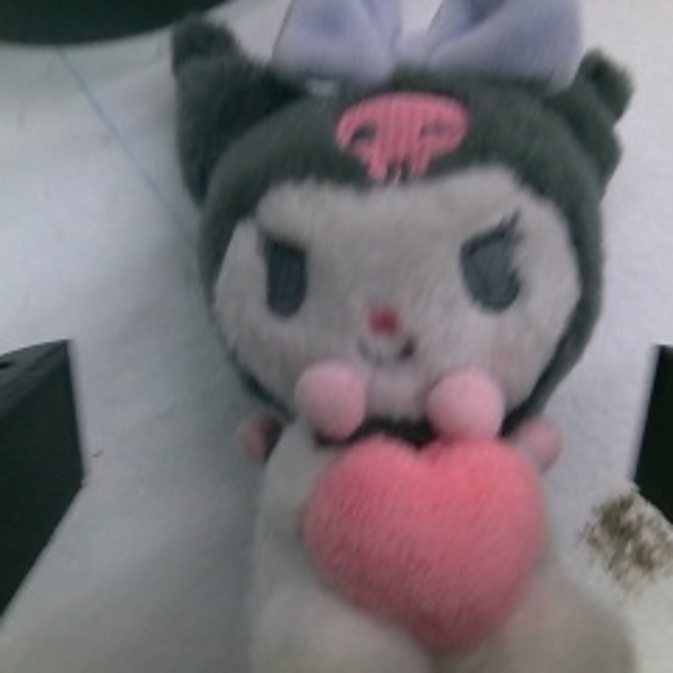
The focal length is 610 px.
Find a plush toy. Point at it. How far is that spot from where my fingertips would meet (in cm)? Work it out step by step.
Where the fingertips would meet: pixel (349, 377), depth ≈ 11.4 cm
Plush toy: pixel (399, 158), depth ≈ 8.6 cm
Forward = object depth - fingertip depth = 8.6 - 11.4 = -2.8 cm
Right of the fingertips ≈ 0.5 cm
Down from the fingertips ≈ -3.3 cm
Total distance = √(forward² + right² + down²) = √((-2.8)² + 0.5² + (-3.3)²) = 4.4 cm
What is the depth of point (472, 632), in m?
0.071
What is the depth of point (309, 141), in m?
0.089
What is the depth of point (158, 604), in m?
0.118
